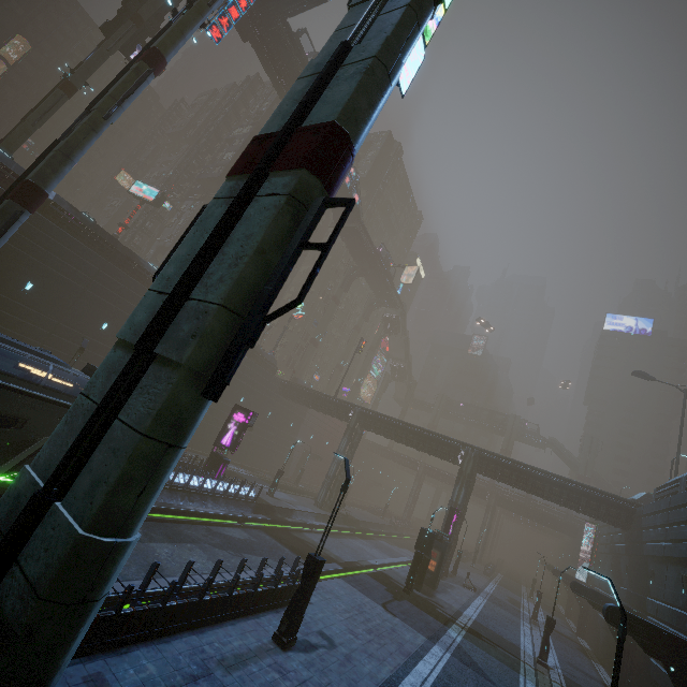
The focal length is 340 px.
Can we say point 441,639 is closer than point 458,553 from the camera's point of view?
Yes

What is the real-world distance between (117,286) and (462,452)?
3592cm

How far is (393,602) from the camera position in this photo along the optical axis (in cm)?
1870

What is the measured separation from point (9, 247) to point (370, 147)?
73908mm

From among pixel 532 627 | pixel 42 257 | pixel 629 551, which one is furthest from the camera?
pixel 532 627

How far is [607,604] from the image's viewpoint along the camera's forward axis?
1388 centimetres

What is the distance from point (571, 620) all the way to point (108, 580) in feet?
195

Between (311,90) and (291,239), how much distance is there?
3304mm

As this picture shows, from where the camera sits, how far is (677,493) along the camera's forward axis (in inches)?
852

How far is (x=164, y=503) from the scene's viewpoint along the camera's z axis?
1855cm

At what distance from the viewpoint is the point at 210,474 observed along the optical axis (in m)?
23.9

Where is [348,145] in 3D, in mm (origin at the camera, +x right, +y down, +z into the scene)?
(81, -3336, 5785)

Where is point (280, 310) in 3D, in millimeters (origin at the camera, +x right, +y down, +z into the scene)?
(-831, -433, 4543)

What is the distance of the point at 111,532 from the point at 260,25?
47230 millimetres

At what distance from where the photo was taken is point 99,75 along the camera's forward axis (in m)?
71.9

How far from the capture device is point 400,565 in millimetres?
33500

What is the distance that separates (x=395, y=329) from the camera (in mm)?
74812

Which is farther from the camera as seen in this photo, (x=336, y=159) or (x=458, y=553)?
(x=458, y=553)

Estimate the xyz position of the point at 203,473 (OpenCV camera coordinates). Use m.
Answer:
(-9.52, 8.86, 23.34)

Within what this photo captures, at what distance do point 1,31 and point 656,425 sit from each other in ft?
487

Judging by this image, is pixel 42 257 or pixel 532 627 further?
pixel 532 627

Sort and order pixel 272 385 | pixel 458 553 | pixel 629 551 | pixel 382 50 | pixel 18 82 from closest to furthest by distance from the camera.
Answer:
pixel 382 50
pixel 629 551
pixel 458 553
pixel 272 385
pixel 18 82

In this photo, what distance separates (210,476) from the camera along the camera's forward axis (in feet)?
78.4
